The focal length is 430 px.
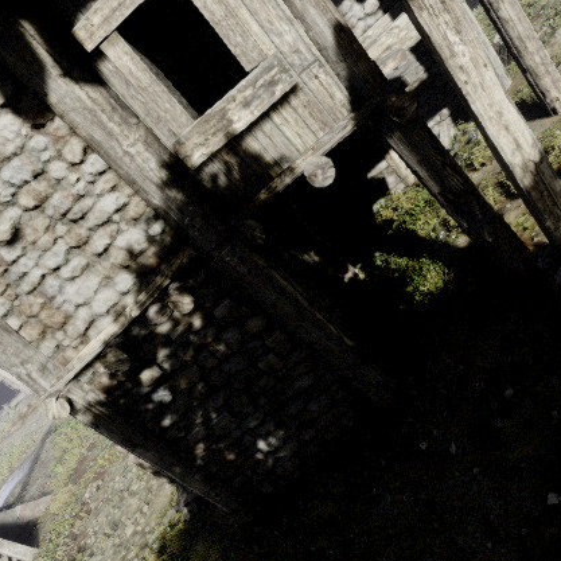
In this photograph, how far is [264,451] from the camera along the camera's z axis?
5899 mm

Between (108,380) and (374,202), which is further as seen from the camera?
(374,202)

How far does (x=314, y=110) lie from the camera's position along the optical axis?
4.28 meters

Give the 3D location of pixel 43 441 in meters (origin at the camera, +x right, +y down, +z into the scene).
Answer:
(-10.33, 7.15, 21.14)

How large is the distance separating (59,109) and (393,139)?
3156 mm

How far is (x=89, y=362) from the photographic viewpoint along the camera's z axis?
537 centimetres

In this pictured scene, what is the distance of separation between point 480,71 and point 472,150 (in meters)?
5.15

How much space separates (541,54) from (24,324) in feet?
25.8

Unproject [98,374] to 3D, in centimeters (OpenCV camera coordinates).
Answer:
(-207, 109, 543)

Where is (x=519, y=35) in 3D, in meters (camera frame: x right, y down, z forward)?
(3.59, -3.68, 5.90)

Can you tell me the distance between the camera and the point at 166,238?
15.6ft

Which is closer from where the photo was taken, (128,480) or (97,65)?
(97,65)

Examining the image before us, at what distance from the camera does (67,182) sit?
4.56 meters

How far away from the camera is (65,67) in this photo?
4016 millimetres

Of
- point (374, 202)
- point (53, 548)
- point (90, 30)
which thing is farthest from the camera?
point (53, 548)

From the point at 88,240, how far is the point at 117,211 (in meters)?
0.46

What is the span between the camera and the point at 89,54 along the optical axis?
165 inches

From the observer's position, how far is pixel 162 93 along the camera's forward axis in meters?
4.26

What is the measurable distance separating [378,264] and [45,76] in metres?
5.93

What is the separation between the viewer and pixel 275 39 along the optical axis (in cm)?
402

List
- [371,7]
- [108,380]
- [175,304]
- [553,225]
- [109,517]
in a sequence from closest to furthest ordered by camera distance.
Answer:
[553,225] → [175,304] → [108,380] → [371,7] → [109,517]

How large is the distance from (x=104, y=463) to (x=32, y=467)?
24.6 ft

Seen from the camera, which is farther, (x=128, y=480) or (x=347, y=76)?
(x=128, y=480)
